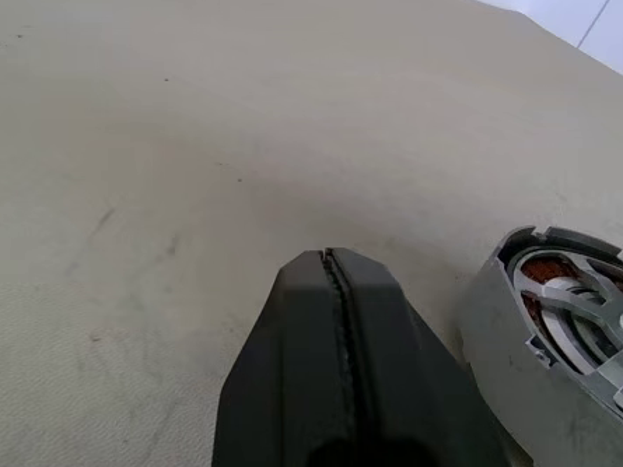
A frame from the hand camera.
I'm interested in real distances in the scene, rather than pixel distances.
The distance of the spot at pixel (x=290, y=330) from the spot at pixel (x=584, y=259) is about 6.0 inches.
The spot at pixel (x=415, y=239) sits 8.5 inches from the camera.
In camera coordinates, the spot at pixel (x=487, y=313) has a depth of 6.9 inches.
The distance between the camera and the spot at pixel (x=32, y=59) comes out to 8.7 inches.
Of the spot at pixel (x=584, y=259) and the spot at pixel (x=335, y=347), the one in front from the camera's view is the spot at pixel (x=335, y=347).
